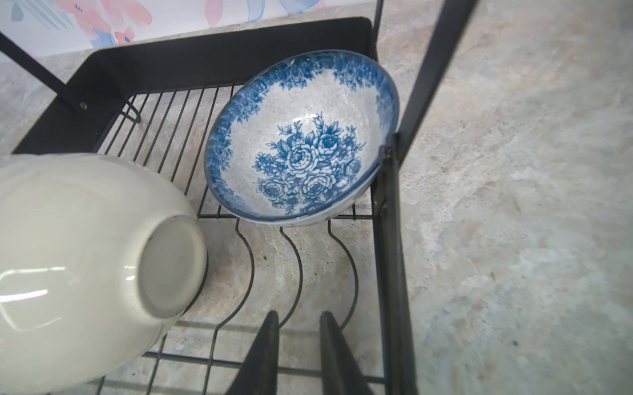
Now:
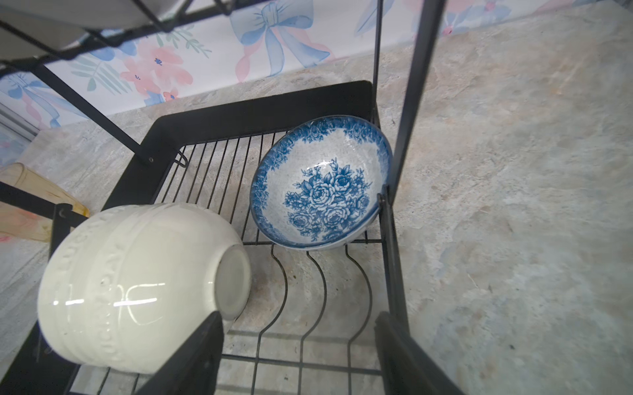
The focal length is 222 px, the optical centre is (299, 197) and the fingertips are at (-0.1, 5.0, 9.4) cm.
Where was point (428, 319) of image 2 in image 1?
[421, 310]
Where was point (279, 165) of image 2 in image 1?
[248, 116]
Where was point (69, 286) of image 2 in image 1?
out of view
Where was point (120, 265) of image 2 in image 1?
out of view
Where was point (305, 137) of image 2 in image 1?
[284, 81]
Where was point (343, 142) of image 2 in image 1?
[332, 89]
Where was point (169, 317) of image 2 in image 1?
[71, 318]
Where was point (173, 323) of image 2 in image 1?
[79, 325]
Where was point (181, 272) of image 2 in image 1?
[92, 252]
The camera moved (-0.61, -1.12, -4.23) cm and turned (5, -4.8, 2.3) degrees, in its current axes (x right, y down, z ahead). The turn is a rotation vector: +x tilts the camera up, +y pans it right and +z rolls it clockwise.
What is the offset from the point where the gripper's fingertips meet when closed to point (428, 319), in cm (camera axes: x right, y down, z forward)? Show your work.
Same point in image 1: (421, 310)
Lens distortion: small
Without the rotation = (421, 310) rotated by (-5, 4.8, -2.3) degrees = (459, 337)
Disparity in x = 459 - 428 = 31 px
Pixels from centre = 459 - 299 = 160 px
Depth = (focal length · move right - pixels from centre · move ahead) / disparity = (222 · (-0.61) - 160 · (-4.23)) / 31 = (-135.42 - (-676.8)) / 31 = 541.38 / 31 = 17.5 cm
Right of the camera ≈ 10.2 cm
Down from the camera ≈ 9.1 cm
From the fingertips = (right, down, depth) - fingertips = (10.2, 9.1, 17.5) - (-0.1, 5.0, 9.4) = (10.3, 4.1, 8.1) cm
Between the fingers? no
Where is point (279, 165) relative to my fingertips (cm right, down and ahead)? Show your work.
Same point in image 1: (248, 116)
Lens distortion: small, but non-square pixels can throw off triangulation
Depth by eye ≈ 21.4 cm
Right of the camera ≈ -2.0 cm
Down from the camera ≈ -2.9 cm
From the fingertips = (right, down, depth) - fingertips = (-2.0, -2.9, 21.4) - (-0.1, 5.0, 9.4) = (-1.9, -7.9, 12.0) cm
Between the fingers? no
